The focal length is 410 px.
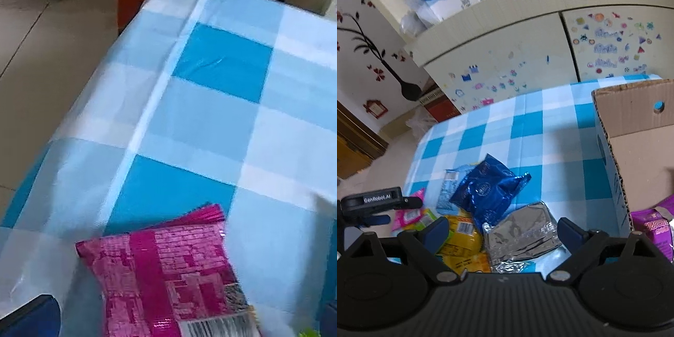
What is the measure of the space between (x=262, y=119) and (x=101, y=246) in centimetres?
11.7

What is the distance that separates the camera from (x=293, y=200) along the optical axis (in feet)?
0.666

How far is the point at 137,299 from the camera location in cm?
15.2

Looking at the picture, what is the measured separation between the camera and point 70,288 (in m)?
0.174

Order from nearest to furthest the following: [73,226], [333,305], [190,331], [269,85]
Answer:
[333,305] < [190,331] < [73,226] < [269,85]

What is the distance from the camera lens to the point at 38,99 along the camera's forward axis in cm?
55.5

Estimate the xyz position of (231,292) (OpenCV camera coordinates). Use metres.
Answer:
(0.026, 0.051, 0.160)

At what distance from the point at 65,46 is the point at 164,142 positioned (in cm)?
45.9

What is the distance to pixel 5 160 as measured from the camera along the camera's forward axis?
1.667ft

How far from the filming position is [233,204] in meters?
0.199

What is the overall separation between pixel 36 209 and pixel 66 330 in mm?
64

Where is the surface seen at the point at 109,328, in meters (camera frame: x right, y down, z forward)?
(-0.022, 0.058, 0.140)

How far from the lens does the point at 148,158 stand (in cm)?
20.8

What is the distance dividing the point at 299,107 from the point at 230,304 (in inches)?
5.17

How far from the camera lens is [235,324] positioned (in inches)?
5.95

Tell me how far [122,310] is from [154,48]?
162 mm

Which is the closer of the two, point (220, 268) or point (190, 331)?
point (190, 331)

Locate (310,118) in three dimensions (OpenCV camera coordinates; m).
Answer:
(0.084, -0.031, 0.230)

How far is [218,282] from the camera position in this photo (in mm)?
162

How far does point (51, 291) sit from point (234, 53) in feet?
0.581

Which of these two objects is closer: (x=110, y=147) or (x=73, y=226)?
(x=73, y=226)

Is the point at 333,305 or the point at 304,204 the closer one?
the point at 333,305

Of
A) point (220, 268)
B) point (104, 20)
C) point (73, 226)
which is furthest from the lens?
point (104, 20)
